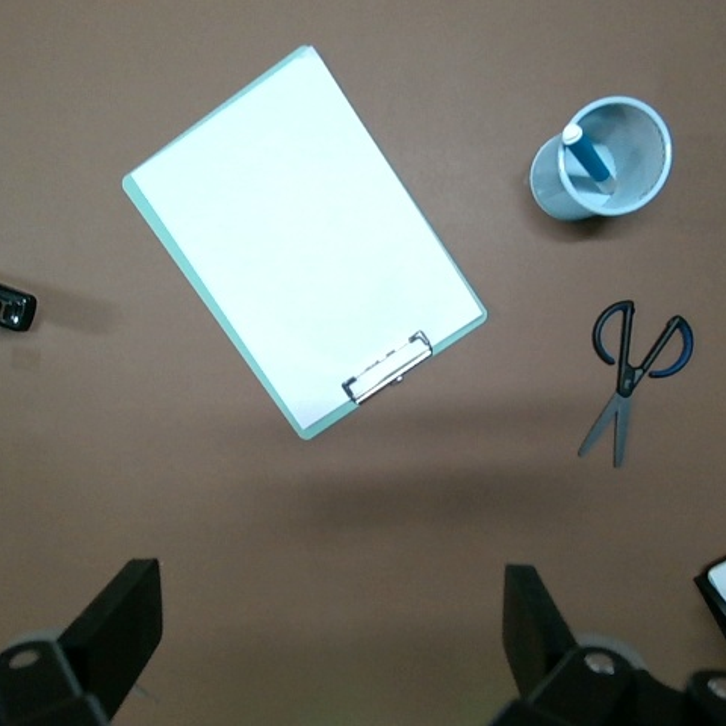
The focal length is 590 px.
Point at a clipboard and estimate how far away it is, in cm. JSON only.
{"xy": [276, 203], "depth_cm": 55.8}
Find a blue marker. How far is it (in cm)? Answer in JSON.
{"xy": [575, 139], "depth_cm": 44.0}
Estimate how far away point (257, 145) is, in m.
0.552
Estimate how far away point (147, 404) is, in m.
0.586
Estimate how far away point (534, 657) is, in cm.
11.9
